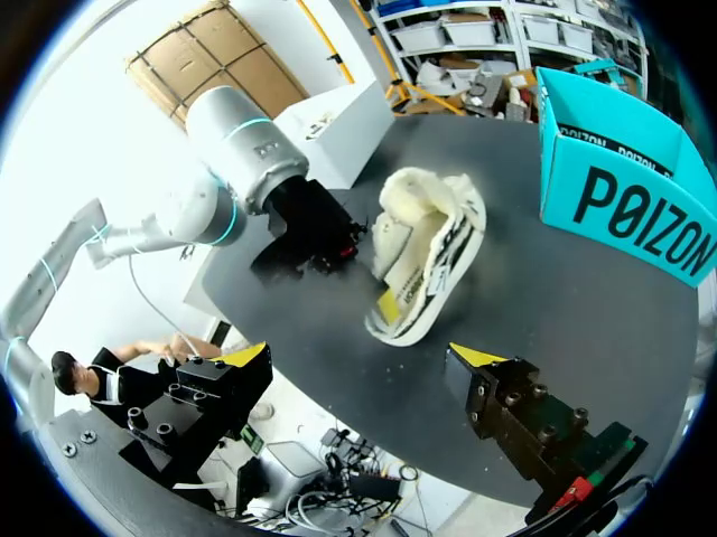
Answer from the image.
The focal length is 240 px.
Relative to the camera, the surface at (381, 335) sits at a depth of 0.263 m.
Comparing how far the surface at (410, 96) and the surface at (446, 387) are from the camera, the farther is the surface at (410, 96).
Measured from the camera, the surface at (314, 100) is 0.600 m away.
Of the surface at (443, 266) and the surface at (380, 68), the one in front from the camera's view is the surface at (443, 266).
Along the camera's viewing axis, the surface at (400, 198) is 0.259 m out.
The 3D distance between the surface at (446, 387) and the surface at (410, 96) comes to 2.614 m.
The Euclidean distance from the surface at (314, 100) to the surface at (381, 335) measures 0.708 m.
